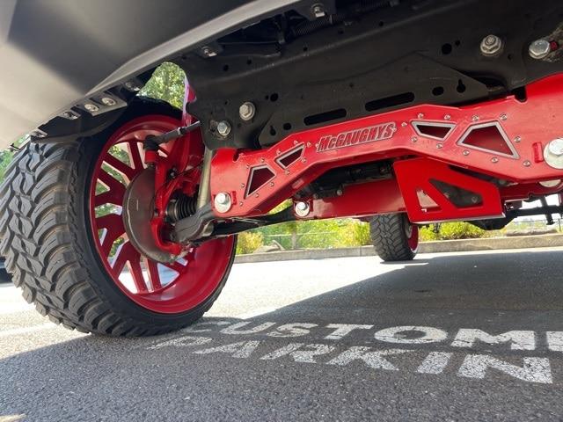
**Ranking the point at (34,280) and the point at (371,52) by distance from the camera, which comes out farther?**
the point at (34,280)

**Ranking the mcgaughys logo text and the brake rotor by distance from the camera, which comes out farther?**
the brake rotor

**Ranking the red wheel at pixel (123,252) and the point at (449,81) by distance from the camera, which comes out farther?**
the red wheel at pixel (123,252)

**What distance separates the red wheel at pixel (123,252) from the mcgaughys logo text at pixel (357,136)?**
1.04 m

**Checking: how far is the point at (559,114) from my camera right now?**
1.34 m

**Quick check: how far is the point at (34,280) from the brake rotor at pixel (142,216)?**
0.41 m

